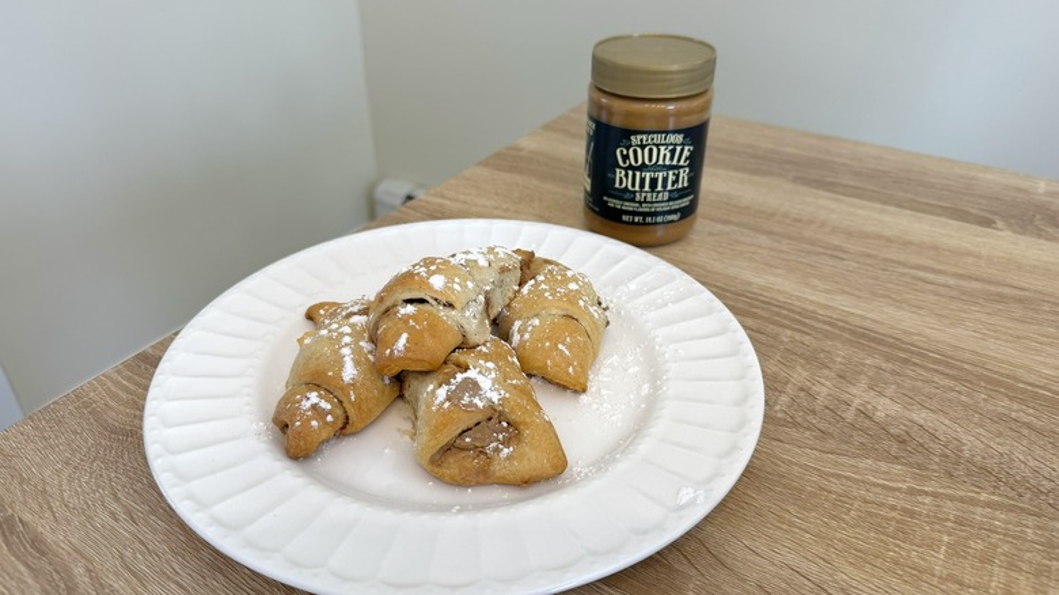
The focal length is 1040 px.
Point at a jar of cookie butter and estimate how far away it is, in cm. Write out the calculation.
Position in the image: (646, 135)
Edges: (636, 243), (657, 37)
Apparent size = √((657 - 636)² + (243 - 37)²) = 207 px
Real size ≈ 12.4 cm
Distance from the camera = focal length × real size / apparent size = 1040 × 12.4 / 207 = 62.3 cm
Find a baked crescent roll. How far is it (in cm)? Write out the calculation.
Position in the image: (481, 420)
Edges: (405, 372), (554, 476)
Apparent size = √((554 - 405)² + (476 - 372)²) = 182 px
Real size ≈ 8.3 cm
Distance from the camera = focal length × real size / apparent size = 1040 × 8.3 / 182 = 47.4 cm
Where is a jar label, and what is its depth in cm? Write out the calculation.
Position in the image: (644, 173)
Edges: (585, 175), (701, 170)
Apparent size = √((701 - 585)² + (175 - 170)²) = 116 px
Real size ≈ 7.0 cm
Distance from the camera = focal length × real size / apparent size = 1040 × 7.0 / 116 = 62.8 cm
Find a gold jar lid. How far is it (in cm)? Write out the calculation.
Position in the image: (653, 65)
Edges: (592, 64), (714, 67)
Apparent size = √((714 - 592)² + (67 - 64)²) = 122 px
Real size ≈ 7.1 cm
Distance from the camera = focal length × real size / apparent size = 1040 × 7.1 / 122 = 60.5 cm
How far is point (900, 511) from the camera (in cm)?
47.6
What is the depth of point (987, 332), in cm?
59.1
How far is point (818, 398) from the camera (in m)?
0.540
